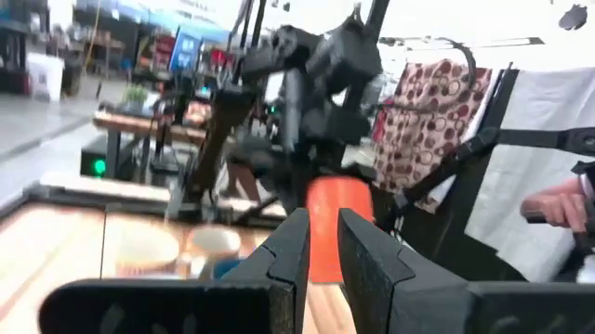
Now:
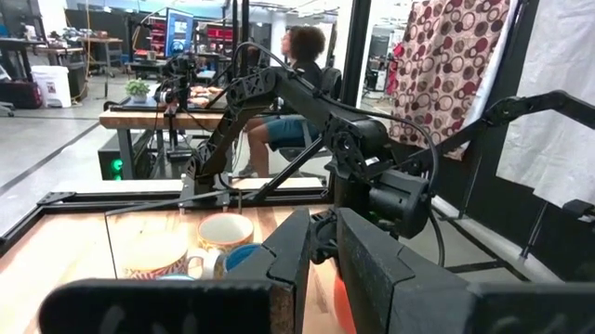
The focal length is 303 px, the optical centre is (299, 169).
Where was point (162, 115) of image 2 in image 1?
[156, 125]
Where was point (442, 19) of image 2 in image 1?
[431, 81]
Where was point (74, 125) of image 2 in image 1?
[59, 119]
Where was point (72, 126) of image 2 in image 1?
[57, 120]
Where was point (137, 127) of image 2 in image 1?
[128, 133]
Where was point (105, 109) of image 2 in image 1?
[99, 109]
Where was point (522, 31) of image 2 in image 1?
[499, 105]
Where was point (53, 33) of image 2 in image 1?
[57, 29]
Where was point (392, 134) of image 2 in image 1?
[373, 179]
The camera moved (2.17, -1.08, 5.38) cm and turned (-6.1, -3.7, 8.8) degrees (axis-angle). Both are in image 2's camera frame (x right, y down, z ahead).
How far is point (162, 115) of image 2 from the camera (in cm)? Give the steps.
Same point in image 1: (156, 125)
Lens distortion: small
Without the rotation = (156, 125) rotated by (6.1, 3.7, -8.8) degrees = (170, 114)
Shift in x = 170 - 162 = 8 px, too small to triangulate
Depth ≈ 171.9 cm
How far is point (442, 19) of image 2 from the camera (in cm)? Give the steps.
Same point in image 1: (431, 81)
Lens distortion: small
Without the rotation = (431, 81) rotated by (6.1, 3.7, -8.8) degrees = (442, 19)
Shift in x = 442 - 442 = 0 px, too small to triangulate
Depth ≈ 253.9 cm
